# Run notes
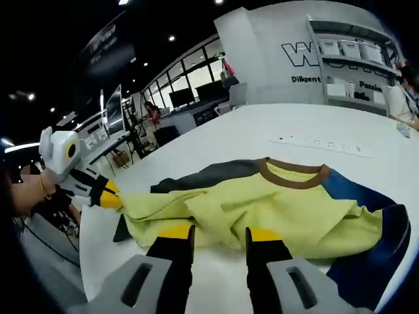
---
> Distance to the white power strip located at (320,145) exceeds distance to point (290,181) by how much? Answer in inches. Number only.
2.5
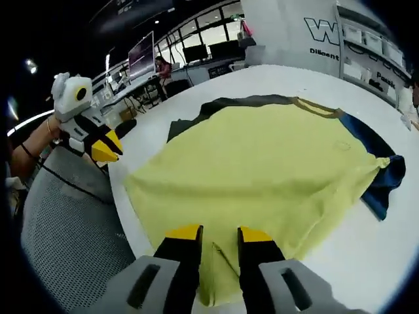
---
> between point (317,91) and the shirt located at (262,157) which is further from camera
point (317,91)
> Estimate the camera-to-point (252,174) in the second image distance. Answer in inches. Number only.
6.6
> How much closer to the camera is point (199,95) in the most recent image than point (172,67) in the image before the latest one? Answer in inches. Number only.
127.2
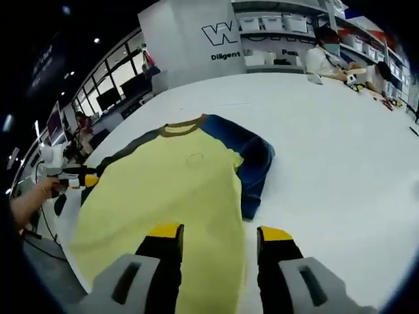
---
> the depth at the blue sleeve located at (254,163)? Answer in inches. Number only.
5.9
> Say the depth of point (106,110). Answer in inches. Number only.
76.3
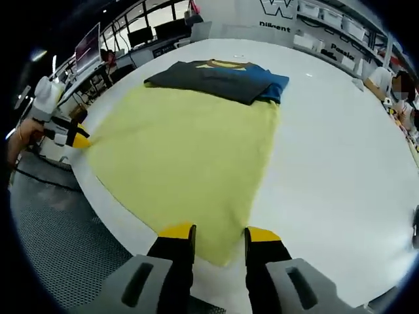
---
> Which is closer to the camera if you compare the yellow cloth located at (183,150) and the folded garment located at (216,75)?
yellow cloth
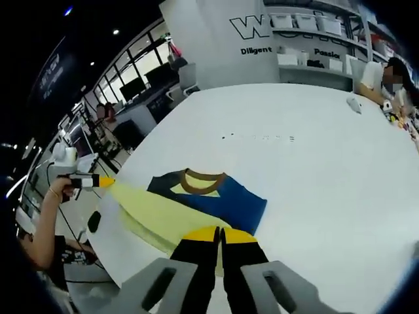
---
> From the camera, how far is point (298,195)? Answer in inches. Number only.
10.3
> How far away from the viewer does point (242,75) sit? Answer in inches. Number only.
82.6
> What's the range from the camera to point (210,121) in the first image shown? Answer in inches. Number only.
29.9
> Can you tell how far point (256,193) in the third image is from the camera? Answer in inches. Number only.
5.9
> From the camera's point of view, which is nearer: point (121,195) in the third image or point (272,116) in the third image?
point (121,195) in the third image
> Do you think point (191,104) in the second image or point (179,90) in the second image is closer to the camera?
point (191,104) in the second image
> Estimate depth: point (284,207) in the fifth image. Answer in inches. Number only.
10.1
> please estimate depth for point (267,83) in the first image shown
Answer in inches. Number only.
79.6
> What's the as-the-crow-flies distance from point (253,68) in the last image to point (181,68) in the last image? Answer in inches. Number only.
49.3
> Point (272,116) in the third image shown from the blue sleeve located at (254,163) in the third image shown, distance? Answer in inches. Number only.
7.7
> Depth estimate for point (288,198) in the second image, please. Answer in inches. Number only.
5.3
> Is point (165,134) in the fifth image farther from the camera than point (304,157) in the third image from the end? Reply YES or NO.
YES
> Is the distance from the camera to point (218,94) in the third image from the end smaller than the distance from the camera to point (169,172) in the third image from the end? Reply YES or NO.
NO
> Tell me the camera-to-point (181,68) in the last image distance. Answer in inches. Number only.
71.7
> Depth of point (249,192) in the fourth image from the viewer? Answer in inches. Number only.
5.3
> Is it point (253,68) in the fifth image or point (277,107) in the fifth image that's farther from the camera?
point (253,68) in the fifth image
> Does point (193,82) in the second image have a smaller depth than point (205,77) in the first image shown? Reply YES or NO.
YES
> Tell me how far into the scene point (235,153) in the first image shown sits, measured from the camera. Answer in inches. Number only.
13.7
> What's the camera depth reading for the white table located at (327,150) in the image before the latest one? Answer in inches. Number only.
6.2
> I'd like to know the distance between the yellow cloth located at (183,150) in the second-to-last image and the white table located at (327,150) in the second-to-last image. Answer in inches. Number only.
8.1
